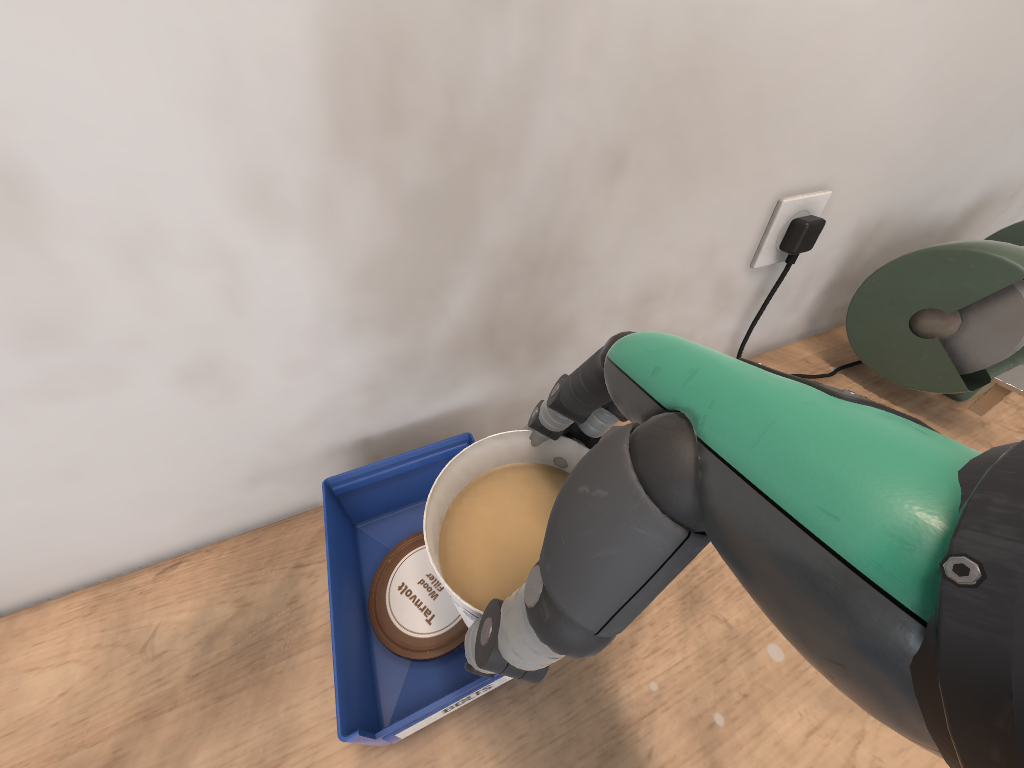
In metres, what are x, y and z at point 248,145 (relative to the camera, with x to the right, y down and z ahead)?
(-0.158, -0.143, 0.223)

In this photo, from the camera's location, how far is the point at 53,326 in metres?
0.238

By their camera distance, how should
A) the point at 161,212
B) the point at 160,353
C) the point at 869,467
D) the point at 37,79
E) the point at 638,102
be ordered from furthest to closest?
the point at 638,102 → the point at 160,353 → the point at 161,212 → the point at 37,79 → the point at 869,467

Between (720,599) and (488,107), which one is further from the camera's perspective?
(720,599)

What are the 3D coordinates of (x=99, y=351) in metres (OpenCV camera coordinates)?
(-0.284, -0.022, 0.257)

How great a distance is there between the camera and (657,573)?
0.304 feet

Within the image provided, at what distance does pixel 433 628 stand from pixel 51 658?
33.6 cm

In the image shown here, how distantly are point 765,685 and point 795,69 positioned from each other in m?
0.537

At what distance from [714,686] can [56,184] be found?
21.95 inches

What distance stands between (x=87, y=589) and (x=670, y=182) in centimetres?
69.7

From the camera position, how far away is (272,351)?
30.4 centimetres

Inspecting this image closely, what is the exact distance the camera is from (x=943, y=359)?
0.474 meters

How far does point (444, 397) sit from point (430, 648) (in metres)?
0.231

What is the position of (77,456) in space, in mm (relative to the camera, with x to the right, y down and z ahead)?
(-342, 57, 294)

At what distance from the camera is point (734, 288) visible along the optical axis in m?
0.502

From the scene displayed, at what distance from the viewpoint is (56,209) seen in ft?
0.681

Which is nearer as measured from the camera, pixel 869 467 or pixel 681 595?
pixel 869 467

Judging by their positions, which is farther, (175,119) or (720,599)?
(720,599)

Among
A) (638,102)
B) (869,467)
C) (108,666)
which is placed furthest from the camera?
(108,666)

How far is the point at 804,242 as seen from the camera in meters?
0.446

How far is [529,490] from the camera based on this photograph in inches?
9.48

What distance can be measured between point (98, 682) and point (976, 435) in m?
1.007

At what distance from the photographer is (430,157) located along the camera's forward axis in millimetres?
265
